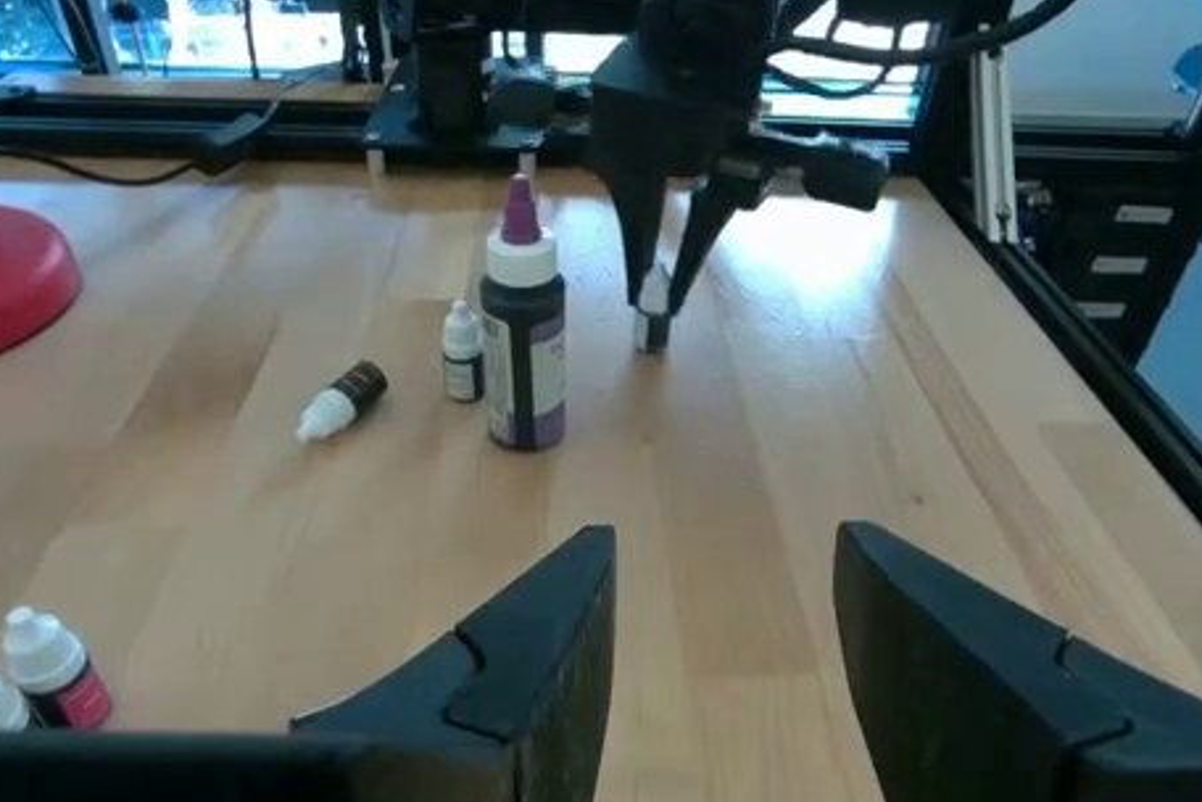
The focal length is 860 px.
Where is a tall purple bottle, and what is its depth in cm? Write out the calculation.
Position in the image: (528, 331)
Opposite edges: (481, 311), (565, 311)
Size in the image = 565 - 481 = 84 px
Real size ≈ 3.3 cm
Distance = focal length · real size / size in the image = 860 · 3.3 / 84 = 33.8 cm
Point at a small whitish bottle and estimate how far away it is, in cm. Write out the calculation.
Position in the image: (462, 354)
Opposite edges: (459, 299), (463, 402)
Size in the image = √((463 - 459)² + (402 - 299)²) = 103 px
Real size ≈ 4.8 cm
Distance = focal length · real size / size in the image = 860 · 4.8 / 103 = 40.1 cm
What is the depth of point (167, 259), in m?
0.495
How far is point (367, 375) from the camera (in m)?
0.387
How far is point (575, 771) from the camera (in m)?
0.081
